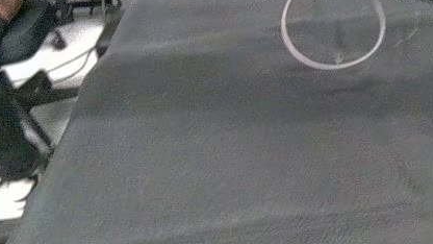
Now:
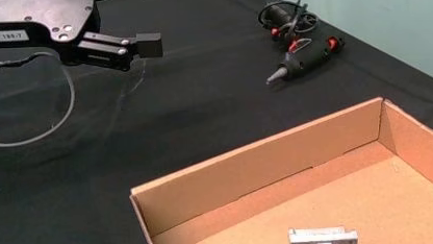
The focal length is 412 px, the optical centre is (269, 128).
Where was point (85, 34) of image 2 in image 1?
out of view
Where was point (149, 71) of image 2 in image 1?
[423, 21]
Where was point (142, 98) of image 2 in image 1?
[422, 48]
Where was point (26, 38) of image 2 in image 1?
out of view
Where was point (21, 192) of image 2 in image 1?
[319, 114]
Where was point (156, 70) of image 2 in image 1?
[432, 22]
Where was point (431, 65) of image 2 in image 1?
out of view
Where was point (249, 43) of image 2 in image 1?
out of view
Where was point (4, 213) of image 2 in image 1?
[307, 129]
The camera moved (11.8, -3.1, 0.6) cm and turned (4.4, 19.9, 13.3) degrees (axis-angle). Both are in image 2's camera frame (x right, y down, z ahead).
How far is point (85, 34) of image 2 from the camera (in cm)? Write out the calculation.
Match in image 1: out of view, so can't triangulate
Depth ≈ 30.8 cm
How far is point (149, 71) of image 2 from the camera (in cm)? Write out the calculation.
Match in image 1: (423, 21)
Lens distortion: small
Corrected for the turn = (423, 21) rotated by (-4.4, -19.9, -13.3) degrees = (250, 45)
Disparity in x = 250 − 149 = 101 px
Pixels from centre = 250 − 269 = -19 px
Depth = (focal length × move right − pixels from centre × move ahead) / disparity = (412 × 11.8 − (-19) × 0.6) / 101 = (4861.6 − (-11.4)) / 101 = 4873 / 101 = 48.2 cm
